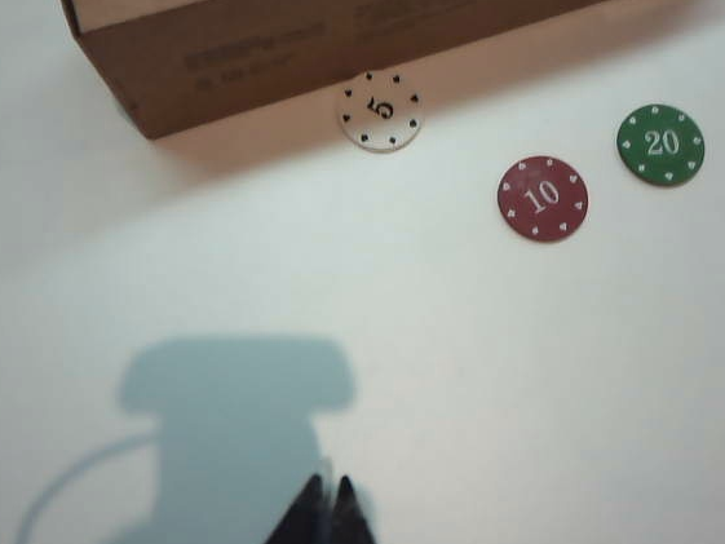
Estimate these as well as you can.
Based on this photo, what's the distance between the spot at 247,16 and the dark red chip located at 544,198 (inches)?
5.5

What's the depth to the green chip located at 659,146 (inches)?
10.2

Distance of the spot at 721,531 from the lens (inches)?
8.7

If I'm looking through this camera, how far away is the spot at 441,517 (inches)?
8.8

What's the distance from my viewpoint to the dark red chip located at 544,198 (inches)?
9.9

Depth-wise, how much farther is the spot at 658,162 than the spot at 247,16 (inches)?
2.0

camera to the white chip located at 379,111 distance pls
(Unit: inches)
10.2

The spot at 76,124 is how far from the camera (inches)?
10.2

